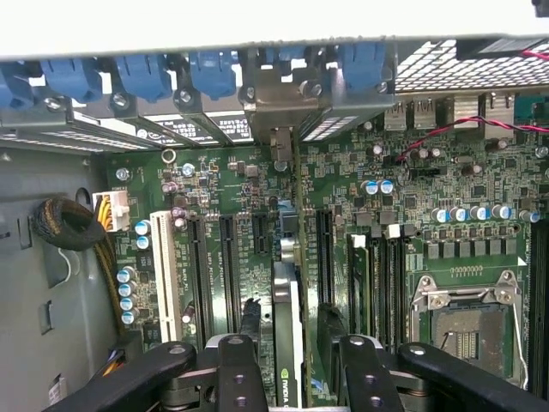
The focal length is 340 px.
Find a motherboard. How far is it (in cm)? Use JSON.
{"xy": [357, 239], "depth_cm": 20.2}
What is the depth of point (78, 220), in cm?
16.9
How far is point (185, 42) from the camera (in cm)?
6.5
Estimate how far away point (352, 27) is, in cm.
6.4
